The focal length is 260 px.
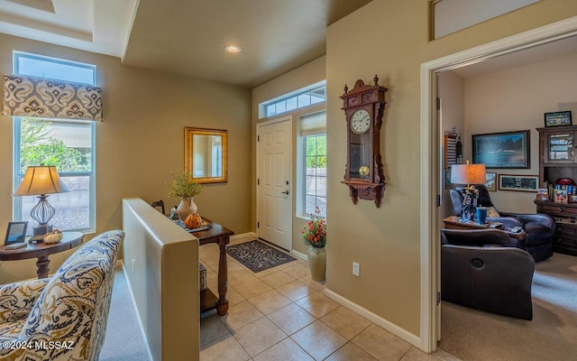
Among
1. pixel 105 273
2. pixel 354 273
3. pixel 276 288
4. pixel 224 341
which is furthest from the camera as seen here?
pixel 276 288

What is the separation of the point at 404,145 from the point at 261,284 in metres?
2.13

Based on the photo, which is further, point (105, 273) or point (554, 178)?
point (554, 178)

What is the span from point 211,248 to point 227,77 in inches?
111

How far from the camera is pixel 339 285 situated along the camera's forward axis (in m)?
2.54

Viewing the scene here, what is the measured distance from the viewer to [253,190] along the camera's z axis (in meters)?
4.76

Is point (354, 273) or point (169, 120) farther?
point (169, 120)

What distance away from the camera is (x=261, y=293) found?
2.74 m

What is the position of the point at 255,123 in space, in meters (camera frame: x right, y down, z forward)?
(-0.60, -1.04, 4.63)

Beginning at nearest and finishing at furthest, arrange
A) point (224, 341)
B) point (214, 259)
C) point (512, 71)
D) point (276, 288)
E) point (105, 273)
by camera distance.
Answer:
point (105, 273) < point (224, 341) < point (276, 288) < point (214, 259) < point (512, 71)

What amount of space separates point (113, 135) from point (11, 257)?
69.2 inches

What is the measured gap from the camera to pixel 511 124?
4.51 metres

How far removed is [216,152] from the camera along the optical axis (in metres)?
4.36

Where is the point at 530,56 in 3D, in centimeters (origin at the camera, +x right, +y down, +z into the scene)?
(381, -195, 402)

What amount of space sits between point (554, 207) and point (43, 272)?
6593 millimetres

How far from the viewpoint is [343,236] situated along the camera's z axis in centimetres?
249

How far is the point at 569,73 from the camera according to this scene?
3.94m

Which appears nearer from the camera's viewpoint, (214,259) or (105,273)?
(105,273)

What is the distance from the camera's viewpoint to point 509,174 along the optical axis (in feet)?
14.9

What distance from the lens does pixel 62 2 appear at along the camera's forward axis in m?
2.46

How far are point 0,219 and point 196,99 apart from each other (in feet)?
8.99

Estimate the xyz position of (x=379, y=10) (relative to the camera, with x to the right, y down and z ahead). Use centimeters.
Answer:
(76, -142, 213)

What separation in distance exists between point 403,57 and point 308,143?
6.36 ft
